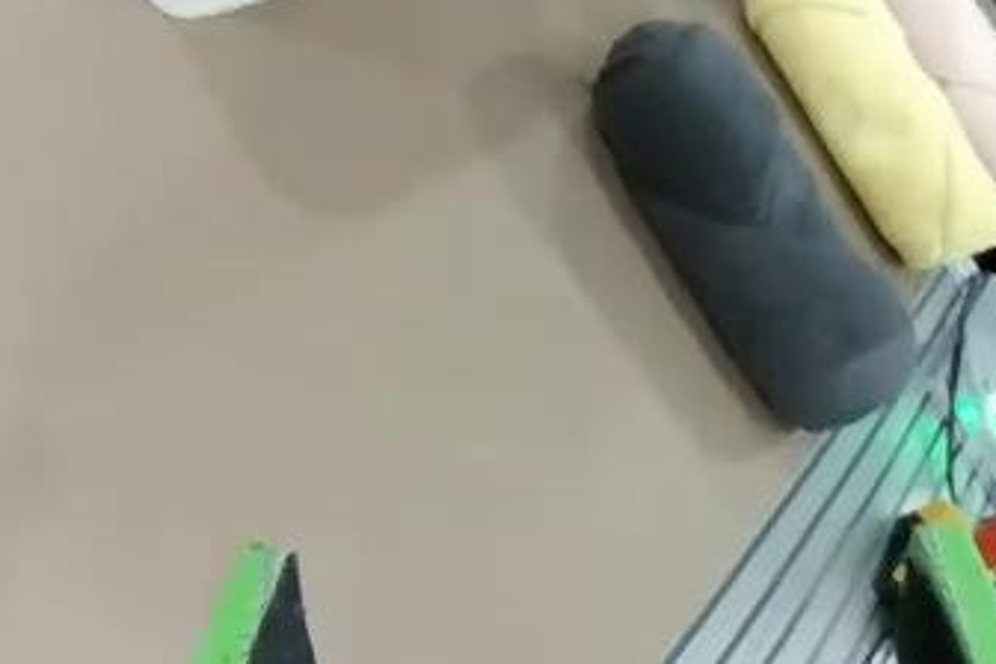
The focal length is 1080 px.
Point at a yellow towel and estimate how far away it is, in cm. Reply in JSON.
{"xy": [890, 128], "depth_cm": 62.2}
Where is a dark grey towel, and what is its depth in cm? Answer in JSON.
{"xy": [810, 321], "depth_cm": 47.0}
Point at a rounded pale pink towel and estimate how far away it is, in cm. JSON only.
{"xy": [955, 40], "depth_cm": 74.3}
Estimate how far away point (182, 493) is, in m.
0.31
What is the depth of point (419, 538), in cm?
36.1
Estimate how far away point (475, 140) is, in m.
0.46
